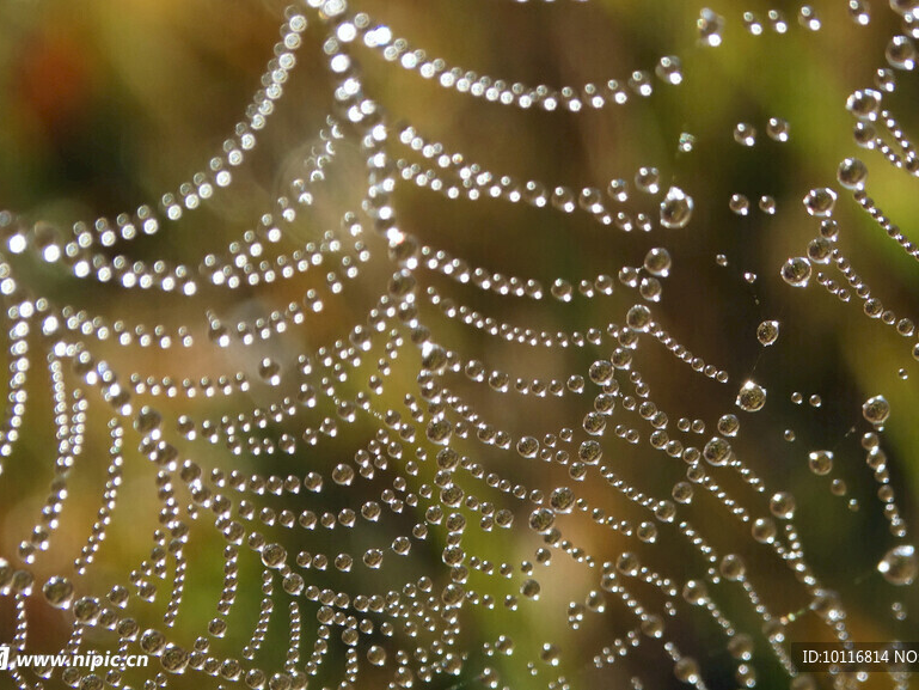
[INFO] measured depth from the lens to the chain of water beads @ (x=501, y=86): 8.3 centimeters.
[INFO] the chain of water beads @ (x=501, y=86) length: 2.2 centimeters.
